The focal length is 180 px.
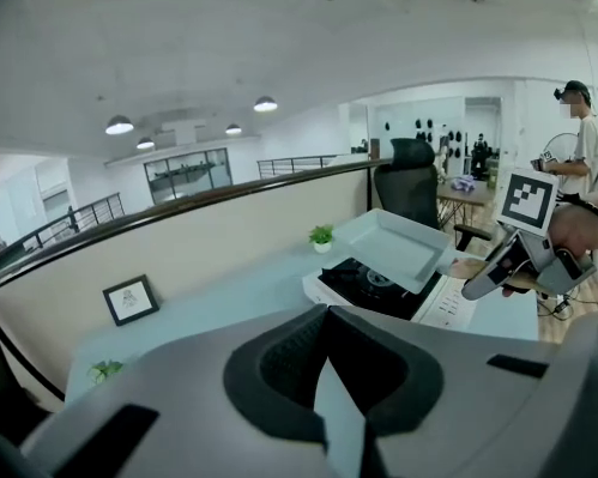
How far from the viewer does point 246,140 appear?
20.812ft

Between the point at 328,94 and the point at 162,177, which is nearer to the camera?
the point at 328,94

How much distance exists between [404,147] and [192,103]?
637.5cm

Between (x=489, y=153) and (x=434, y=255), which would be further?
(x=489, y=153)

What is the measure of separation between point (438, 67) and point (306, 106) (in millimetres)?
3285

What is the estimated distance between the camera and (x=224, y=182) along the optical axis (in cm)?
687.7

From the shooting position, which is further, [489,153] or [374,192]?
[489,153]

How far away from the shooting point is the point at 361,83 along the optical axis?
2.597 meters

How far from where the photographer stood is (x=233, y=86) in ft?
13.093

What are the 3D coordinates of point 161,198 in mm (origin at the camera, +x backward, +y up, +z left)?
(-6053, 1393, 5263)

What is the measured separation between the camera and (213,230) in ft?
1.885

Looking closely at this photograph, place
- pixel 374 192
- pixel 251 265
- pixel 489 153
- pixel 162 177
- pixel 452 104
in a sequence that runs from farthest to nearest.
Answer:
pixel 162 177
pixel 489 153
pixel 452 104
pixel 374 192
pixel 251 265

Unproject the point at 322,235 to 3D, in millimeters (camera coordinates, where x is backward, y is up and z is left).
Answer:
(-634, 12, -84)

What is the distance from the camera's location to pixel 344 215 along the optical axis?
0.918 m

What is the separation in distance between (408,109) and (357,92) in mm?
1918

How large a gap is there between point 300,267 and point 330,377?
36.7 centimetres

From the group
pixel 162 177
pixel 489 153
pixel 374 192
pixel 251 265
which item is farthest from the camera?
pixel 162 177

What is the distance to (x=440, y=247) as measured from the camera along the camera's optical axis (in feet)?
1.009

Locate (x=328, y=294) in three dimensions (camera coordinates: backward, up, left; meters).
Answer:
(-0.374, -0.117, -0.061)

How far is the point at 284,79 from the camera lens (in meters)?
3.981

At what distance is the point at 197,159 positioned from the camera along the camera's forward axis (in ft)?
19.948

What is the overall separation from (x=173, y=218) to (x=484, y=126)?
6235 millimetres

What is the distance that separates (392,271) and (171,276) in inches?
24.44
